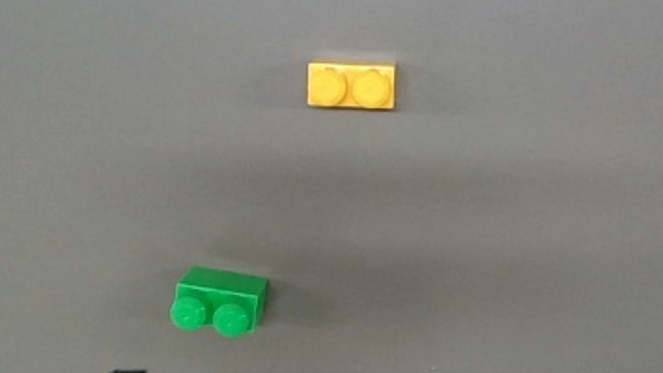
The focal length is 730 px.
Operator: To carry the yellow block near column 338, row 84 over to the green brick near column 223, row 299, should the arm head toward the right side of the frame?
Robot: No
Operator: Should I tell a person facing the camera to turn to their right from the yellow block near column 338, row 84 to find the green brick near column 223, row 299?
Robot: Yes
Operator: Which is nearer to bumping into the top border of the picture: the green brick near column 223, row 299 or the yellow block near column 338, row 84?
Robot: The yellow block
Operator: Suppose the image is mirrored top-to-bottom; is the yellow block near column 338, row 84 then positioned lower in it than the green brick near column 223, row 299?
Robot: Yes
